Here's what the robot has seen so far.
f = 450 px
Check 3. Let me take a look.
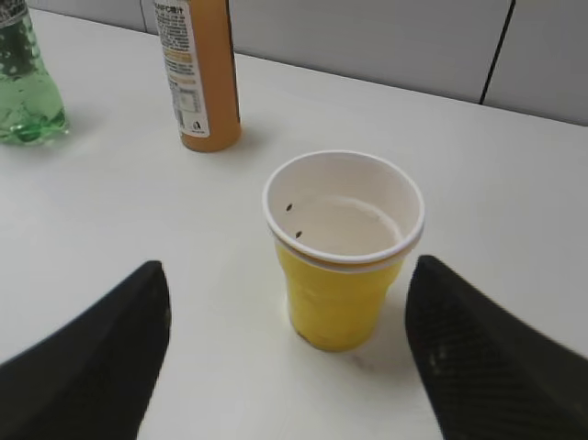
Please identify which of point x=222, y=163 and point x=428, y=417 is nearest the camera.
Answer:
point x=428, y=417
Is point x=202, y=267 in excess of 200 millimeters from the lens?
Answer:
yes
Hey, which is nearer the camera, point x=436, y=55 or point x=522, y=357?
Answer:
point x=522, y=357
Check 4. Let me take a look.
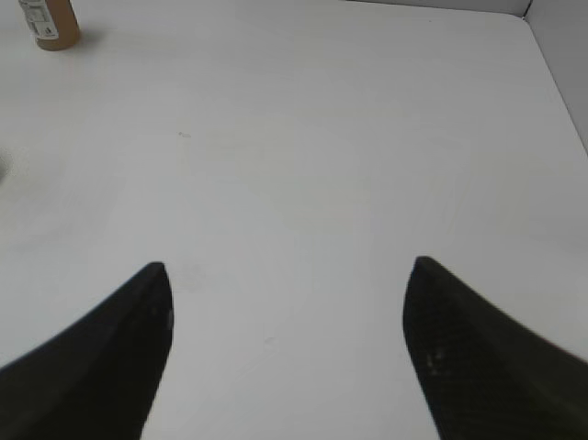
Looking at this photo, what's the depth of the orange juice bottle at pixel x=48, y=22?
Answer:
494 millimeters
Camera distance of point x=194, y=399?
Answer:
298 millimeters
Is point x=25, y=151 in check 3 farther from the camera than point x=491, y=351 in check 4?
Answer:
yes
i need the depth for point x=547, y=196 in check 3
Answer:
321 millimeters
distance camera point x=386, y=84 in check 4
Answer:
510 millimeters
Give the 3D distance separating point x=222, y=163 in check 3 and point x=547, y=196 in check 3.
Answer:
238 millimeters
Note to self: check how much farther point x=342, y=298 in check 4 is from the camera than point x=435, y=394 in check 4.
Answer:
242 millimeters
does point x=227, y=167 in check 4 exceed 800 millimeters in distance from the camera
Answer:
no
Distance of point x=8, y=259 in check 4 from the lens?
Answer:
356 millimeters
